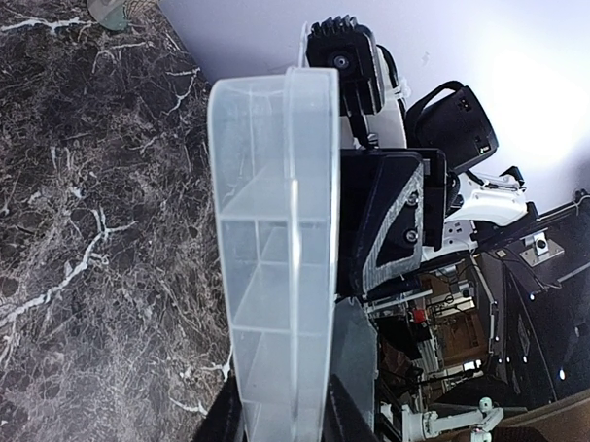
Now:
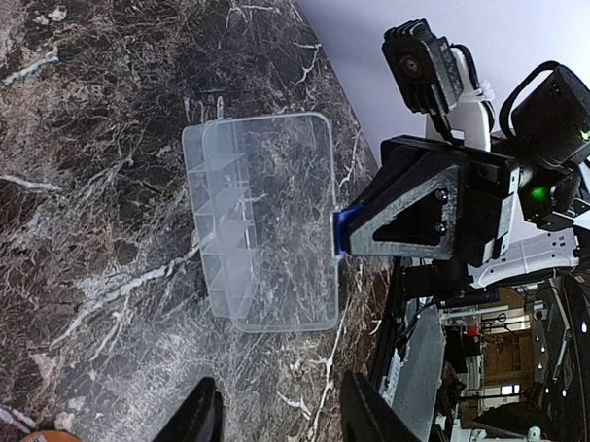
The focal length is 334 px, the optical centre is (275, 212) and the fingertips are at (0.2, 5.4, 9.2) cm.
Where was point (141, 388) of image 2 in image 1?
[36, 398]
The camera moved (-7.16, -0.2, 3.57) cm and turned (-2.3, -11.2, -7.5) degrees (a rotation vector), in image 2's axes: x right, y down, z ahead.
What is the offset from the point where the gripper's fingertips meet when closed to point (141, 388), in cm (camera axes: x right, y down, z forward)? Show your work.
In image 1: (36, 398)
Lens distortion: too large to triangulate
Depth by eye: about 17.7 cm
Right of the camera: about -8.4 cm
Down from the camera: about 10.9 cm
From the fingertips = (right, down, depth) - fingertips = (-8.4, 10.9, 17.7) - (0.2, 5.4, 9.2) = (-8.6, 5.5, 8.5) cm
If I closed now, would that point be between the fingertips? no
